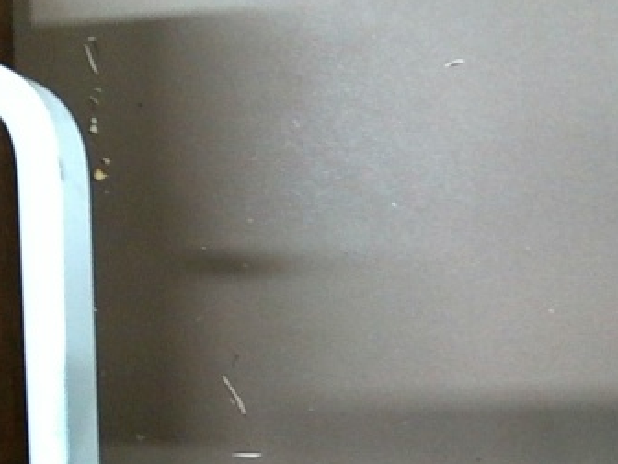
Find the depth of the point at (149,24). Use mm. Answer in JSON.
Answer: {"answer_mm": 281}
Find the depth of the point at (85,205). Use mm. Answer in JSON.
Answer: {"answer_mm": 128}
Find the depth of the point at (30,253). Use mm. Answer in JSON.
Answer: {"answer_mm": 122}
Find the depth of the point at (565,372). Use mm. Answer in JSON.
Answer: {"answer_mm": 254}
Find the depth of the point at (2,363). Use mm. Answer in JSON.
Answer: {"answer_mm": 175}
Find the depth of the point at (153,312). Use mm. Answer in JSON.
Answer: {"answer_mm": 280}
